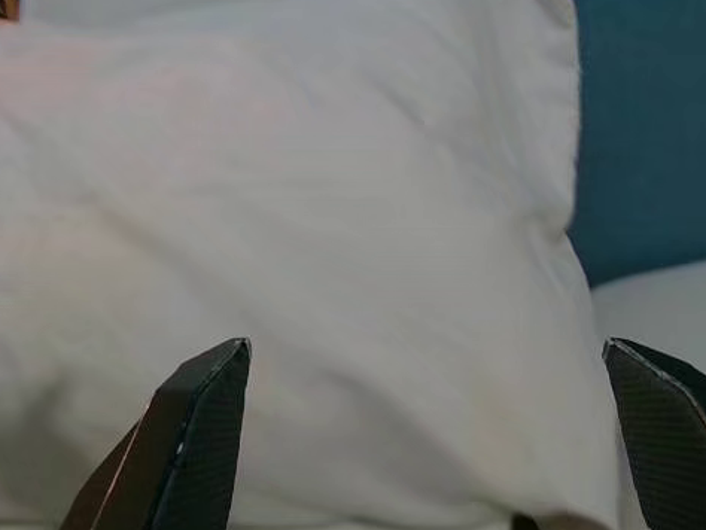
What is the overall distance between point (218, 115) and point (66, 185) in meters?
0.08

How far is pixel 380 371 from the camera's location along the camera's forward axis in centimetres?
23.8

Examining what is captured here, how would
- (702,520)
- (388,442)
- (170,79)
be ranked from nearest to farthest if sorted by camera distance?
(702,520) < (388,442) < (170,79)

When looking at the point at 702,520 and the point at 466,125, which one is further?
the point at 466,125

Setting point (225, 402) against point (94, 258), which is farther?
point (94, 258)

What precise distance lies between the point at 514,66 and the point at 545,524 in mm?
278

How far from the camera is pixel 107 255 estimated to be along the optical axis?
0.26 metres

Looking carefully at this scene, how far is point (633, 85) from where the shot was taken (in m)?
0.44

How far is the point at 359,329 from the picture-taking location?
24.4cm

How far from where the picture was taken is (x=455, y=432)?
0.755ft

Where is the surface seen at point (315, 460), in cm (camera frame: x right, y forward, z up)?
(-1.5, 23.9, -7.8)

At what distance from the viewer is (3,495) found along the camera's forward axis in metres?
0.26

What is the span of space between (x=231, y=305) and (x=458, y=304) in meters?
0.09

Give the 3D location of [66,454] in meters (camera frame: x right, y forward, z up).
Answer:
(-0.118, 0.250, -0.079)

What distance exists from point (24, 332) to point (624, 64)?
42.1 cm

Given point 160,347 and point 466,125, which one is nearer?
point 160,347

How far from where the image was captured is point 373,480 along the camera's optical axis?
236 mm

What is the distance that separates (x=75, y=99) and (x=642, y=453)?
32.1 cm

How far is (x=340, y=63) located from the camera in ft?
1.11

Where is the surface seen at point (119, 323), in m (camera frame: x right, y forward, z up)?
(-0.095, 0.250, -0.024)

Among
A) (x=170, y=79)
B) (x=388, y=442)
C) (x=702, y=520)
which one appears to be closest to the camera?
(x=702, y=520)

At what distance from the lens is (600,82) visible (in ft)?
1.46

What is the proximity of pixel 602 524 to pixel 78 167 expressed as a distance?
27.7 centimetres
